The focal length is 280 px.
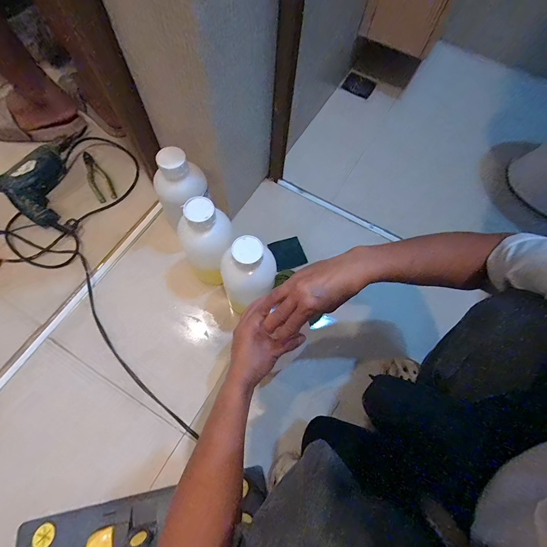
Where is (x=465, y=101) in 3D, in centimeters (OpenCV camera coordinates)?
(27.3, -24.4, 40.3)

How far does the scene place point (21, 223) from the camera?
0.684 metres

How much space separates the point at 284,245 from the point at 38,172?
2.080 ft

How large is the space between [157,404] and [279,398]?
231 mm

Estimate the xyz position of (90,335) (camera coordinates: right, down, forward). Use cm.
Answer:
(-37.9, 12.7, 58.5)

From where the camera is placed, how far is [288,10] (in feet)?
1.440

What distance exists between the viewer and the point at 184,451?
50.9 cm

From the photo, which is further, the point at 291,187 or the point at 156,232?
the point at 291,187

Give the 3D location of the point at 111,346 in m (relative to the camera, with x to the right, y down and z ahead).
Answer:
(-0.324, 0.146, 0.568)

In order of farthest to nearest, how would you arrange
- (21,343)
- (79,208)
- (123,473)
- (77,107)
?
(77,107)
(79,208)
(21,343)
(123,473)

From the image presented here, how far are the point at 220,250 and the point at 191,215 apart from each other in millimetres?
87

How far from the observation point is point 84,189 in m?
0.738

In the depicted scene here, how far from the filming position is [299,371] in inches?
22.19

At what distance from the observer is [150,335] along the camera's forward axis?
1.950 ft

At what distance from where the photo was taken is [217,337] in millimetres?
602

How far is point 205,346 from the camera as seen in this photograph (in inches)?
23.58

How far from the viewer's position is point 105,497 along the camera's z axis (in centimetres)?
47.8

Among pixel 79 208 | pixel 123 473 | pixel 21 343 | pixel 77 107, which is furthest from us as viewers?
pixel 77 107

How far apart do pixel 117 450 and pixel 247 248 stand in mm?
438

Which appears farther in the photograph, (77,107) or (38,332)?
(77,107)

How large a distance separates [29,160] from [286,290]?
0.773 meters

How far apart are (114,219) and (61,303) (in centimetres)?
22.5

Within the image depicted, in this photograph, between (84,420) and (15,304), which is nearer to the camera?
(84,420)
